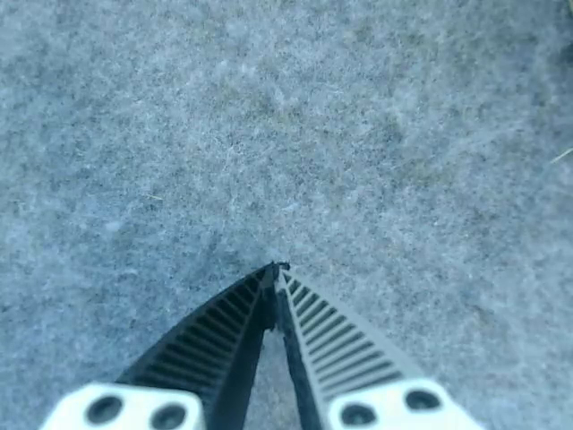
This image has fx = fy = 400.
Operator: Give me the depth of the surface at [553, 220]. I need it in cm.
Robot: approx. 12.8 cm
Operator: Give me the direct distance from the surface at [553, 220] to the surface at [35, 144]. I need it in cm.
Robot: approx. 18.0 cm
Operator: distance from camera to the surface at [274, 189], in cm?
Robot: approx. 13.8 cm
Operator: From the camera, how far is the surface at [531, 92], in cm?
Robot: approx. 13.3 cm
